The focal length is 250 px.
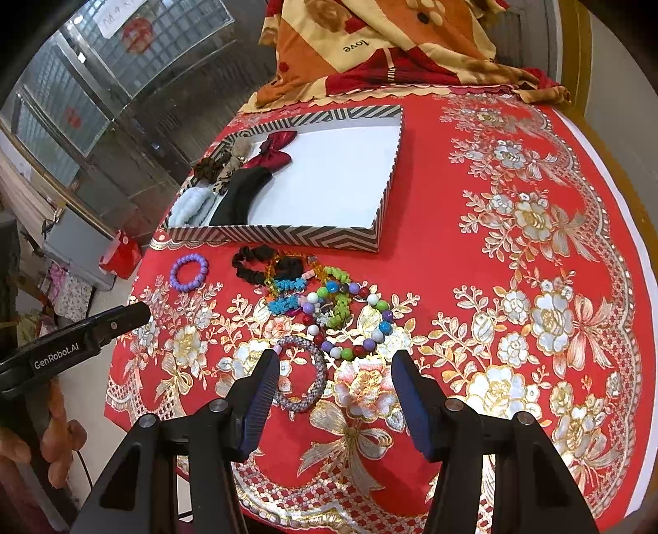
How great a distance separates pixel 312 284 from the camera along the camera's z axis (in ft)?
0.769

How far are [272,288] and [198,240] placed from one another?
0.172m

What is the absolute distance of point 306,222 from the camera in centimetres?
26.8

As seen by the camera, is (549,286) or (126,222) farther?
(126,222)

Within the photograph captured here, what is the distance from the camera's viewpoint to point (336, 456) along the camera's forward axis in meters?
0.165

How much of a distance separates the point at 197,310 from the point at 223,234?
0.096m

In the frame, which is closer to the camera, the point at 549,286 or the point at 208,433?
the point at 208,433

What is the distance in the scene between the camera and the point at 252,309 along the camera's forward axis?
245 millimetres

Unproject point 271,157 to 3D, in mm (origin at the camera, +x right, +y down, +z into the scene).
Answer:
(-87, -194, 323)

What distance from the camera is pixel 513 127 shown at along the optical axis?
0.816ft

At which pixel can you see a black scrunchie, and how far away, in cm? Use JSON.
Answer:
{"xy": [255, 265], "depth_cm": 26.7}

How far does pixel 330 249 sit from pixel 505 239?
17.2 centimetres

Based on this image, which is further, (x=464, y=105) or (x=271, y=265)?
(x=464, y=105)

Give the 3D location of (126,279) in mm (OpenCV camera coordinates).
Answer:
(-2037, -115, 1905)

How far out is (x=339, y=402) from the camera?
0.602ft

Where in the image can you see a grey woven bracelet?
[302, 377]

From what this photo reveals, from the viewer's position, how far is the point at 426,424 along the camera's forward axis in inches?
2.75

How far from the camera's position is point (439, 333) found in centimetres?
18.3

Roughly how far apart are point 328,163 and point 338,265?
15.8cm
